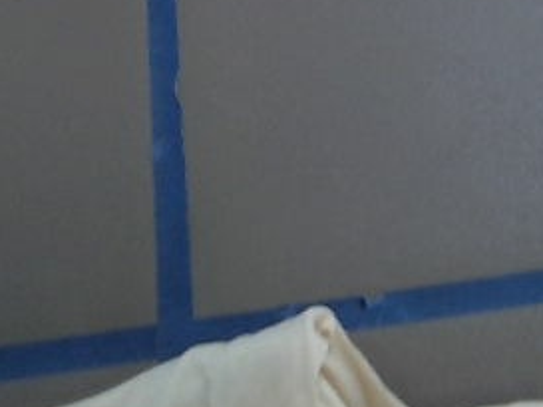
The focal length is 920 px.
### Taking the point at column 225, row 286 as the closer one, how much farther is the point at column 271, row 40?
about 1.8 inches

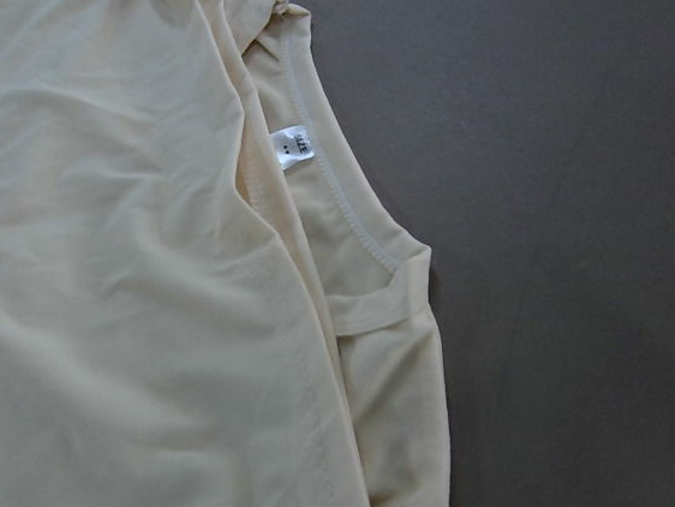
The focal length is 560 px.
### Taking the point at column 333, row 206 as the closer one, how much farther is the point at column 18, row 41?
about 4.0 inches

